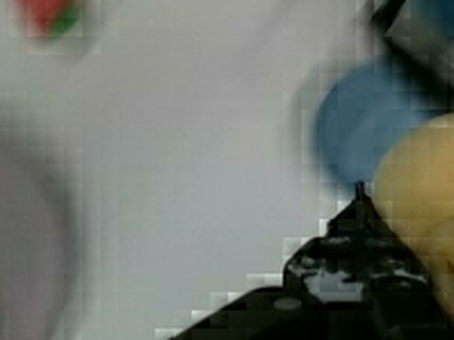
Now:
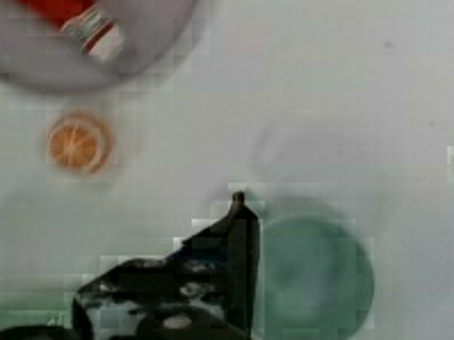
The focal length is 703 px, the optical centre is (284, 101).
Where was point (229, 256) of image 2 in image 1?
on the gripper
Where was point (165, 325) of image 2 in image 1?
on the gripper
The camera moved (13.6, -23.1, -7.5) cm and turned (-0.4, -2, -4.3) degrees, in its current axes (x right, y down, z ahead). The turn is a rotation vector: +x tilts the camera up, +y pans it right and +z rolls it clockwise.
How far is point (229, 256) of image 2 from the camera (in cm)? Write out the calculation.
Match in image 1: it moves with the camera, so can't triangulate
Estimated depth ~ 12.5 cm
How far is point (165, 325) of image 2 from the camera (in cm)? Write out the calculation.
Match in image 1: it moves with the camera, so can't triangulate
Estimated depth ~ 9.9 cm
